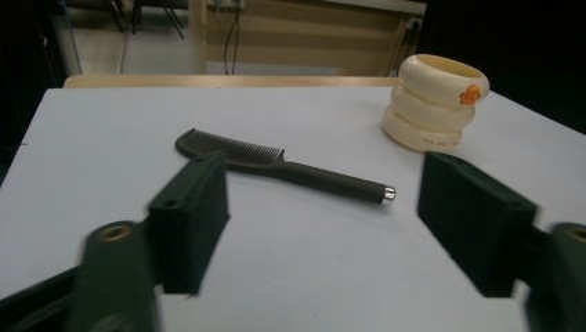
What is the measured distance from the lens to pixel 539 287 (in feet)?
0.212

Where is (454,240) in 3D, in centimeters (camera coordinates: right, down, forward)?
(4.7, 2.2, 8.8)

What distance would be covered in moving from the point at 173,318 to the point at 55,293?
12.7 centimetres

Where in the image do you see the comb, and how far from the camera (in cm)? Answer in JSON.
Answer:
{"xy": [277, 162], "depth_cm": 28.8}

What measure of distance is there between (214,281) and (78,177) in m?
0.151

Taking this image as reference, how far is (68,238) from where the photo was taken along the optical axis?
19.9 centimetres

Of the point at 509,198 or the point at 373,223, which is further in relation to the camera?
the point at 373,223

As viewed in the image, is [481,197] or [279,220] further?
[279,220]

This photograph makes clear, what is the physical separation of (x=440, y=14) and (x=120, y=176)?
1616 mm

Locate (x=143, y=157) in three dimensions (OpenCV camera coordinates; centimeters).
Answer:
(-14.1, -0.9, 28.1)

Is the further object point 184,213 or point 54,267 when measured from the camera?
point 54,267

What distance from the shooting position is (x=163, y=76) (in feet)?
1.579

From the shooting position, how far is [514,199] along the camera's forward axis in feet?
0.233

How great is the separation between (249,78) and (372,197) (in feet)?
1.193

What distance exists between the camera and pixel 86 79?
430 mm

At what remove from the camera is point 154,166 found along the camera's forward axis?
272 mm

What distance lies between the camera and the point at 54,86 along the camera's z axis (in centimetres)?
122.0

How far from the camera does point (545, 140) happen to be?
1.581 ft
